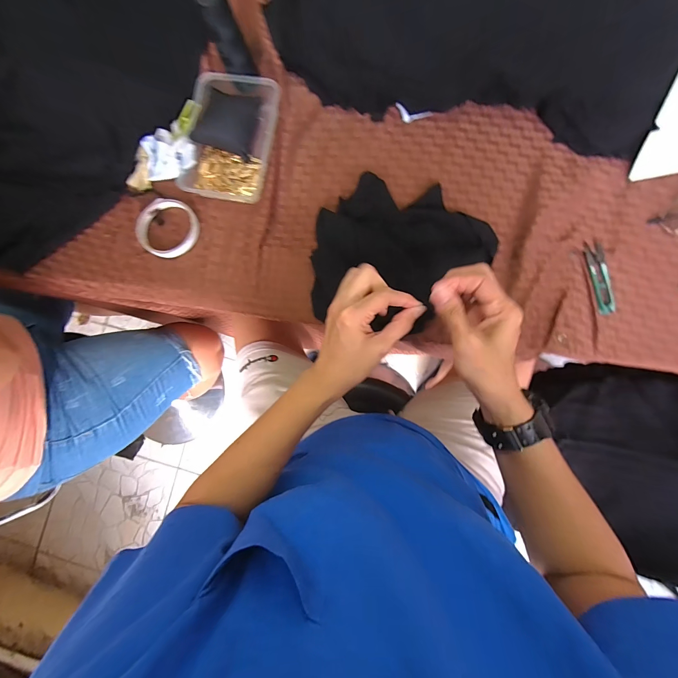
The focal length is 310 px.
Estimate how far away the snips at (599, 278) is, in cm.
42.8
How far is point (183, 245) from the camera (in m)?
0.449
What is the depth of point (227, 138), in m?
0.428
